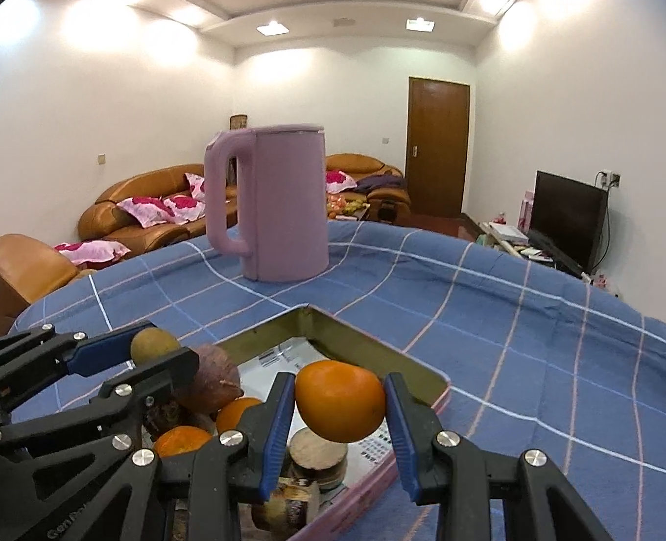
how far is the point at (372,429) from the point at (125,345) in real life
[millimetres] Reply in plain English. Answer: The actual distance between the point at (125,345) and the point at (372,429) is close to 130 mm.
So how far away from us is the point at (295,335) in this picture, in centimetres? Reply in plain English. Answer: In this image, the depth of the point at (295,335) is roughly 27.4 cm.
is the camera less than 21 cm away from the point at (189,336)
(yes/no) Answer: no
